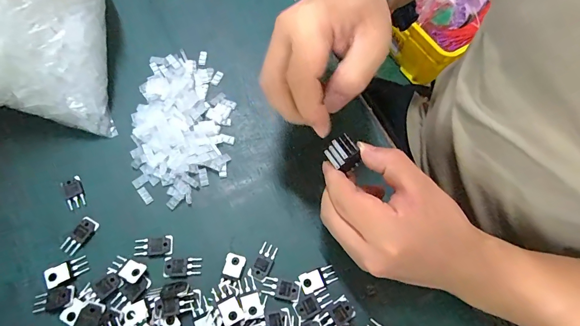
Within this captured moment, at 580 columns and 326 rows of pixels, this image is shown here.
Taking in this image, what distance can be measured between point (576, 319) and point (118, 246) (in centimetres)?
33.9

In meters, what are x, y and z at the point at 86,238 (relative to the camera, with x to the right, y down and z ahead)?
(-0.171, 0.064, 0.283)

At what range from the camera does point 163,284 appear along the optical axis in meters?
0.271

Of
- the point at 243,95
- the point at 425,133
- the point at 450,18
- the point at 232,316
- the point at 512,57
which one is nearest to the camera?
the point at 232,316

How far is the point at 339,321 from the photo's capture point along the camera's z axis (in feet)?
0.853

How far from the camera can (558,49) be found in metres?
0.236

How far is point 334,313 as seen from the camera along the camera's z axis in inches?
10.34

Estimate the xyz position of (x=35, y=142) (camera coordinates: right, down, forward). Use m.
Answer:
(-0.236, -0.019, 0.313)

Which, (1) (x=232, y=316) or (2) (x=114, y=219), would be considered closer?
(1) (x=232, y=316)

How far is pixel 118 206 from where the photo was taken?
299mm

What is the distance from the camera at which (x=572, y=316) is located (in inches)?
8.78

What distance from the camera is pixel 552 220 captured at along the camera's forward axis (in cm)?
29.0

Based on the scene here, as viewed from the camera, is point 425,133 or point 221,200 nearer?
point 221,200

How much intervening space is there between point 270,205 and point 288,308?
0.086 metres

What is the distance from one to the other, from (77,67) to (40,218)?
0.444 feet

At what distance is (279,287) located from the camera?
0.273 m

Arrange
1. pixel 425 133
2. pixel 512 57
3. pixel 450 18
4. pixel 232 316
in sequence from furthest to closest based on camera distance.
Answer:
1. pixel 450 18
2. pixel 425 133
3. pixel 512 57
4. pixel 232 316

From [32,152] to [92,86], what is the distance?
0.267 feet

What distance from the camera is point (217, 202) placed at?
30.2 cm

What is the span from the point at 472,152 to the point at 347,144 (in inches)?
6.25

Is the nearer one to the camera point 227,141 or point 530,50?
point 530,50

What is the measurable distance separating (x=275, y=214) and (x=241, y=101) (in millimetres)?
124

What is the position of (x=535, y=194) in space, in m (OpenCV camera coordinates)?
(0.218, 0.028, 0.300)
